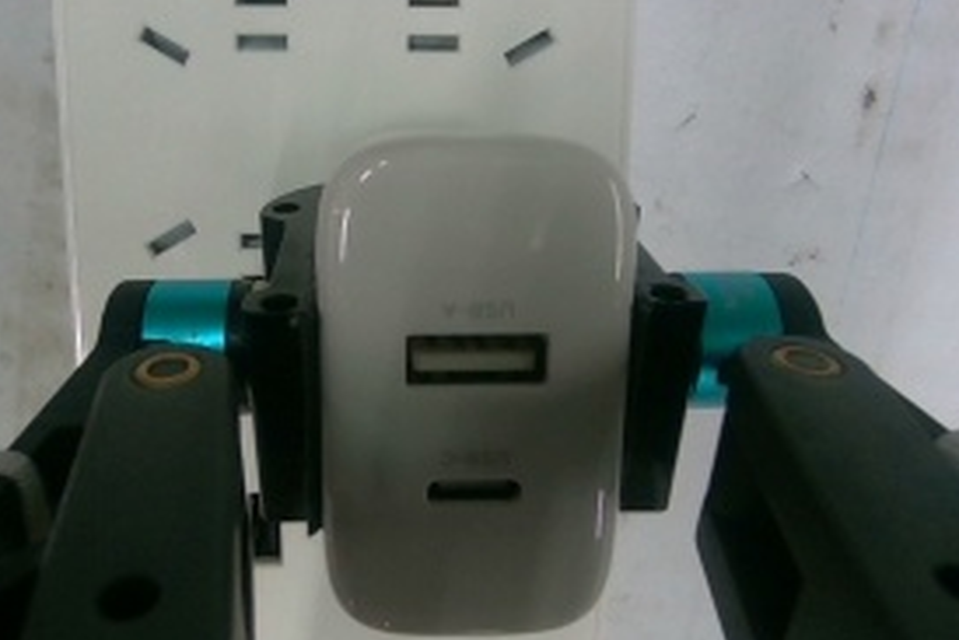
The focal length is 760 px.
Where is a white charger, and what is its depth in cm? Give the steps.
Position in the image: (477, 229)
Endpoints: (476, 138), (476, 631)
Size in pixels = 631 - 138 = 493 px
True size ~ 6.0 cm
Depth = focal length * true size / size in pixels = 760 * 6.0 / 493 = 9.2 cm
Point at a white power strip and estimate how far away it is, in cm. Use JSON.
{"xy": [306, 12], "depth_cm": 11.2}
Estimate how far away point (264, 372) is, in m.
0.087
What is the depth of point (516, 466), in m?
0.090
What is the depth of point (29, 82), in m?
0.140
